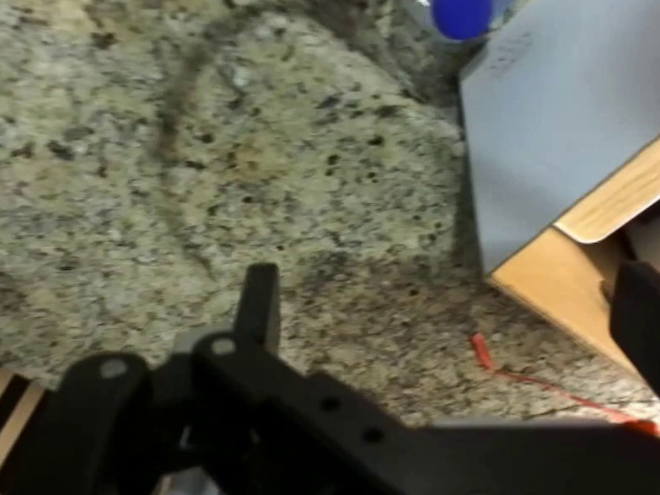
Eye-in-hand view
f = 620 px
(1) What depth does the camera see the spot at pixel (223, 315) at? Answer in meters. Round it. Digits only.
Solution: 0.56
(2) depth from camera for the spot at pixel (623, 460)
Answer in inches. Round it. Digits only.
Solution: 4
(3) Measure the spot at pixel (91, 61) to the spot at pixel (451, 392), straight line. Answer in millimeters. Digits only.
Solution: 421
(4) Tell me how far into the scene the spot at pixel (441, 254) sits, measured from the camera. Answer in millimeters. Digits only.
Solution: 486
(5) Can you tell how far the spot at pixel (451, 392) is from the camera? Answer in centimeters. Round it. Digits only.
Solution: 59
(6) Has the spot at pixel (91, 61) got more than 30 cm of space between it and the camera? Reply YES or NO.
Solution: YES
